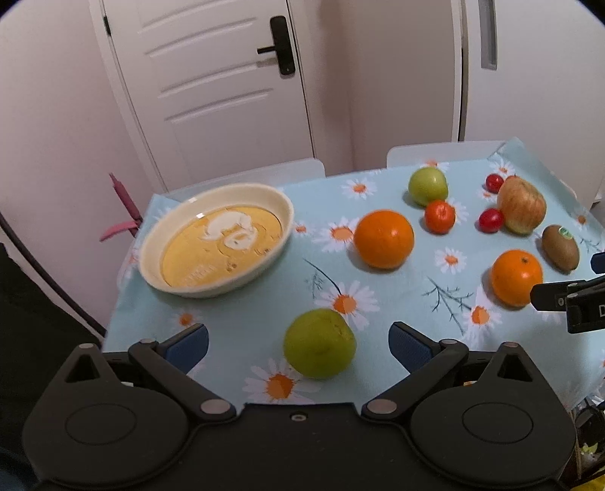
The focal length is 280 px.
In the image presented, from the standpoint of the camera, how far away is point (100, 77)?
2.539ft

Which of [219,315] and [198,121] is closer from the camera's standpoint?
[219,315]

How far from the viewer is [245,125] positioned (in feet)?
3.759

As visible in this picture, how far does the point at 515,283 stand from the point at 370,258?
146 millimetres

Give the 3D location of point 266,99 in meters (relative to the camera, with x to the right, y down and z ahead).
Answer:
(-0.138, -0.700, 1.073)

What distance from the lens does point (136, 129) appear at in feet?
3.422

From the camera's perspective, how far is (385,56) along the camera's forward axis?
24.24 inches

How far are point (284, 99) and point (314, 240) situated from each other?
3.325ft

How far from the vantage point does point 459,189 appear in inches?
14.48

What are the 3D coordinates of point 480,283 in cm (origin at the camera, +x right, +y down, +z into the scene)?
(18.6, 2.3, 24.7)

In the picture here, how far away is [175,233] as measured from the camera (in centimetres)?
37.4

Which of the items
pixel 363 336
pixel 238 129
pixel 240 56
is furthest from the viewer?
pixel 238 129

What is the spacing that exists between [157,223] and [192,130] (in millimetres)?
971

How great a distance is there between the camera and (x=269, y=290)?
11.34 inches

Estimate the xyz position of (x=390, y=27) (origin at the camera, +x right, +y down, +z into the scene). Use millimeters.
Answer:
(236, -607, 512)

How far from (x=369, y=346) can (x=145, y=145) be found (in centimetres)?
133.7

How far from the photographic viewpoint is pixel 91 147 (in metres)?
0.775

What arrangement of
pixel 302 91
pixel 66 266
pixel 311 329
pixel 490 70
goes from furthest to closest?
1. pixel 302 91
2. pixel 66 266
3. pixel 490 70
4. pixel 311 329

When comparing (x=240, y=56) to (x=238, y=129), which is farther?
(x=238, y=129)

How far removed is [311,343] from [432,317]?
121 mm

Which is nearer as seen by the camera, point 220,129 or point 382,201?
point 382,201

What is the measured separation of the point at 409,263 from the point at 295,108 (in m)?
1.083

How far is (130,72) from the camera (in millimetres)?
860
